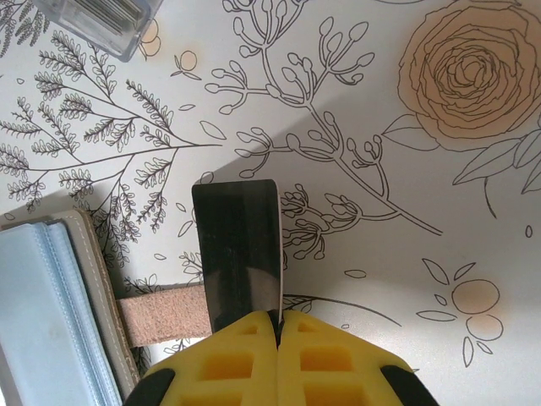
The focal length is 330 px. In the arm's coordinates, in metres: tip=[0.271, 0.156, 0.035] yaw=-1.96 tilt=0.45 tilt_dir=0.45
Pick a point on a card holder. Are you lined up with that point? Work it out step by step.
Card holder: at (42, 314)
Going straight down, the gripper lands at: (300, 293)
Offset right in the picture ≈ -0.115 m
Offset up in the picture ≈ -0.019 m
Picture right, in the arm's axes = (cos(yaw), sin(yaw)) = (cos(-1.96), sin(-1.96)) = (-0.379, -0.925)
Picture up, in the arm's axes = (-sin(yaw), cos(yaw)) = (0.925, -0.379)
Move = offset right × picture right + offset up × picture up = -0.115 × (-0.379, -0.925) + (-0.019) × (0.925, -0.379) = (0.026, 0.114) m
Target = tip + move = (0.271, 0.156) + (0.026, 0.114) = (0.297, 0.270) m
Distance to move = √(0.026² + 0.114²) = 0.117 m
Lined up (within 0.02 m)? 0.117 ≥ 0.02, so no
